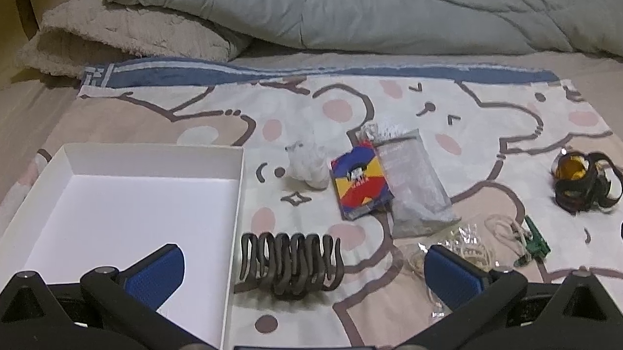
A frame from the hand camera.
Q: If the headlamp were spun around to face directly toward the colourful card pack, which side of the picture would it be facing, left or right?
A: left
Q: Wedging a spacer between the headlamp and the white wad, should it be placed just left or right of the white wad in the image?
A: right
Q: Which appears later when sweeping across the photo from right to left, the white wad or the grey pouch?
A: the white wad
